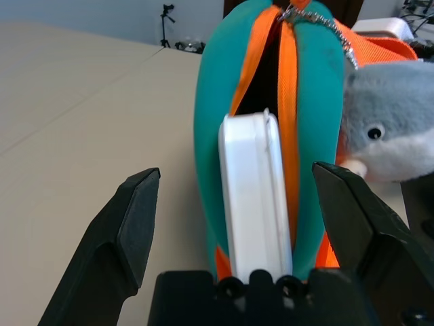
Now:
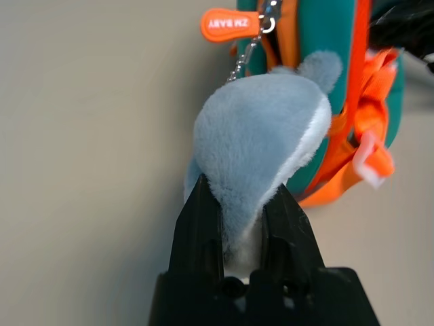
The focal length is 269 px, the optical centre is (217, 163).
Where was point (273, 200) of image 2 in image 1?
on the gripper
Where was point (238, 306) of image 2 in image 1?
on the gripper
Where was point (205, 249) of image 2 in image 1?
on the gripper
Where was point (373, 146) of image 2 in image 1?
hidden
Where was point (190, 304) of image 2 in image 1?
on the gripper
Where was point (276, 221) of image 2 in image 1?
on the gripper
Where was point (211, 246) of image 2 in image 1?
on the gripper
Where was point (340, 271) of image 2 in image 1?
on the gripper
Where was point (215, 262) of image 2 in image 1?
on the gripper
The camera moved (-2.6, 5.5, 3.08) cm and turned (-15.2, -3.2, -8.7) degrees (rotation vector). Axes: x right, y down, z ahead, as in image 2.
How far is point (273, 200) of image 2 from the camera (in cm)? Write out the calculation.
Match in image 1: it moves with the camera, so can't triangulate
Estimated depth ≈ 9.6 cm
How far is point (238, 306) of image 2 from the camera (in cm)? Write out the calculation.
Match in image 1: it moves with the camera, so can't triangulate
Estimated depth ≈ 5.8 cm
